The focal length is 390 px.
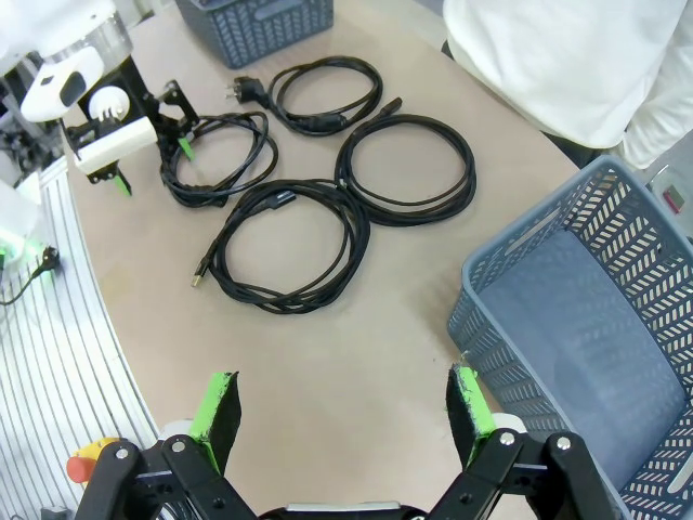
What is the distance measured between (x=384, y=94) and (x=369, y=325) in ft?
1.071

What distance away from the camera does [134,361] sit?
38.7 centimetres

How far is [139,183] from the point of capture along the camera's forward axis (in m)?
0.480

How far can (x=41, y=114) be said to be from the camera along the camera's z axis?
22.4cm

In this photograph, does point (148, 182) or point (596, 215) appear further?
point (148, 182)

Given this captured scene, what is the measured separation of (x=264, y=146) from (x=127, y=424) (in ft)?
1.488

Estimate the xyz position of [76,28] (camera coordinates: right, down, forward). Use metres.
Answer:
(-0.222, -0.197, 0.222)

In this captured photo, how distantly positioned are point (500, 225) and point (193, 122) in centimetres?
38.1

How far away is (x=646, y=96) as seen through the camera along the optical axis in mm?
370

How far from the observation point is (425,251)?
41.7 centimetres

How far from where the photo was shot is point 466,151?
447mm

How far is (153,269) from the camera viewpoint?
42.8cm

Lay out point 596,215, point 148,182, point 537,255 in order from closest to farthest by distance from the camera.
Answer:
point 596,215
point 537,255
point 148,182

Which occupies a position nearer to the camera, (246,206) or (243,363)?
(243,363)

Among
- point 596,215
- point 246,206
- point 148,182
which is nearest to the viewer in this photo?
point 596,215

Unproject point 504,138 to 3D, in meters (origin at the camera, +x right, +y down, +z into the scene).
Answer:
(0.209, -0.173, 0.474)

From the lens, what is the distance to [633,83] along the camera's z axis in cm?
34.6

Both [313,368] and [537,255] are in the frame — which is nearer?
[313,368]

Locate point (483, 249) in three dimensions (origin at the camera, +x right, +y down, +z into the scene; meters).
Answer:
(0.100, -0.014, 0.274)

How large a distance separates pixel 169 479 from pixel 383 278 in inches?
13.18

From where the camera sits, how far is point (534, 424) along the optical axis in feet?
0.944

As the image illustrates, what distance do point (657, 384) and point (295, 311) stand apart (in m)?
0.420

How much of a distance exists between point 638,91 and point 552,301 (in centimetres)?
29.8
